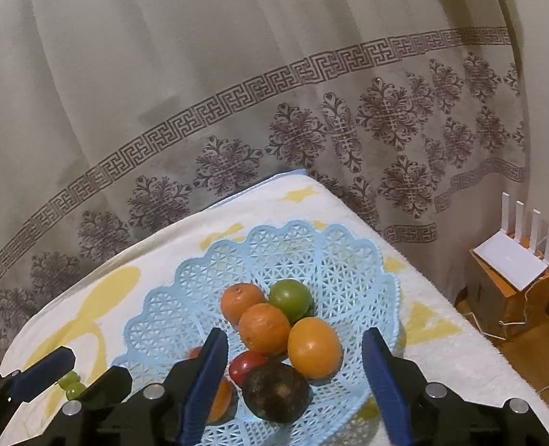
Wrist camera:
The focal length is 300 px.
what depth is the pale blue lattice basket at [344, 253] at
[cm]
22.1 cm.
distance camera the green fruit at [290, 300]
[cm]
21.6 cm.
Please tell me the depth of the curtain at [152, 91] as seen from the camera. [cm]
47.5 cm.
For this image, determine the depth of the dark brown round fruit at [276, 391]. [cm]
15.0 cm.
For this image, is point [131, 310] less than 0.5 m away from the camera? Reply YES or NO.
YES.
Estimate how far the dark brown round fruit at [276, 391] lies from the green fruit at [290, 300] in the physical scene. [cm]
7.7 cm.
